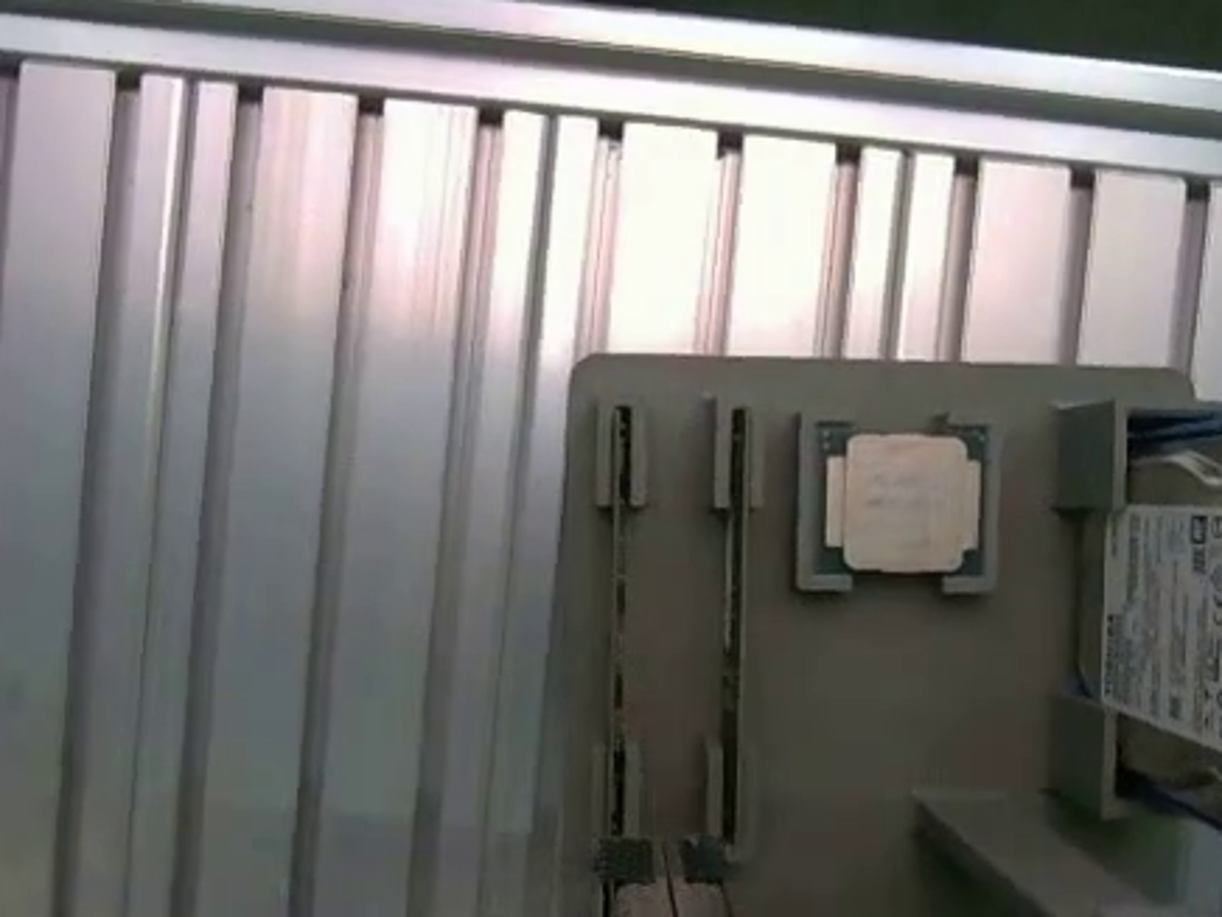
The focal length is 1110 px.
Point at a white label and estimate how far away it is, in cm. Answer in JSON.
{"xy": [1175, 562], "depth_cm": 29.9}
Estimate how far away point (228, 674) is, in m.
0.365
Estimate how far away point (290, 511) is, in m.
0.365
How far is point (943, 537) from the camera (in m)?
0.348
